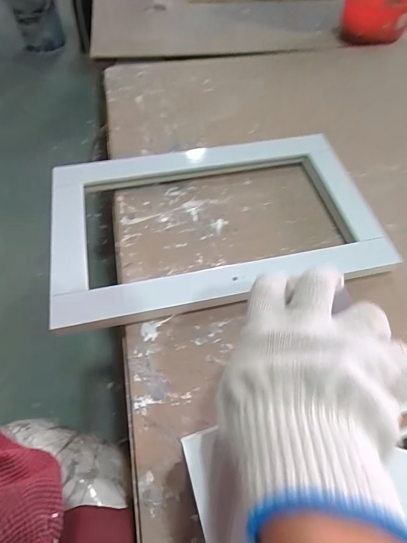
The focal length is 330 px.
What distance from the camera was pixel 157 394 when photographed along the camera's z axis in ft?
1.156

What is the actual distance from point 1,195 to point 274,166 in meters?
1.366

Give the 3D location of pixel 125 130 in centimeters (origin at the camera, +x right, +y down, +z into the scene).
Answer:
(-14.0, -25.3, 59.8)

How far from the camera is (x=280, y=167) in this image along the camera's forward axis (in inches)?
21.13

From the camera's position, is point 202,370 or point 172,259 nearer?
point 202,370

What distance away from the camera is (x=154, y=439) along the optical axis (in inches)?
13.07

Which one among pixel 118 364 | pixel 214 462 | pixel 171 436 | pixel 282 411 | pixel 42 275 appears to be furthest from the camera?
pixel 42 275

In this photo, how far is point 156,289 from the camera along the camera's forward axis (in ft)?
1.270

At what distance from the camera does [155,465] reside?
320mm

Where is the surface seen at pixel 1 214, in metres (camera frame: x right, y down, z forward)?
(-0.884, -0.252, 1.467)

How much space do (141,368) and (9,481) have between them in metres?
0.149

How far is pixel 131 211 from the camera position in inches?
19.00

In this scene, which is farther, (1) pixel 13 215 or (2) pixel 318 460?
(1) pixel 13 215

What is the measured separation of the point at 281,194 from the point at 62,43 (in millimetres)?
2196

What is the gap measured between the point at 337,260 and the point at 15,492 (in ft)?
1.277

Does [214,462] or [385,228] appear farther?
[385,228]

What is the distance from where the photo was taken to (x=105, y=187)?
1.627ft

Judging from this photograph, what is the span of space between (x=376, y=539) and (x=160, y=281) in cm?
31.9

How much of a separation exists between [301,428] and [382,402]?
4.3 cm

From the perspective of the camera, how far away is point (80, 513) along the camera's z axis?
1.291 feet

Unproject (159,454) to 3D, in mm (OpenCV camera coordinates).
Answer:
(-43, 177, 325)

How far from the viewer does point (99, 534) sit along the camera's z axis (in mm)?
368

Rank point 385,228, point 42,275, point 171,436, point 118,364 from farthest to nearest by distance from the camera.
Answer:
point 42,275 > point 118,364 > point 385,228 > point 171,436
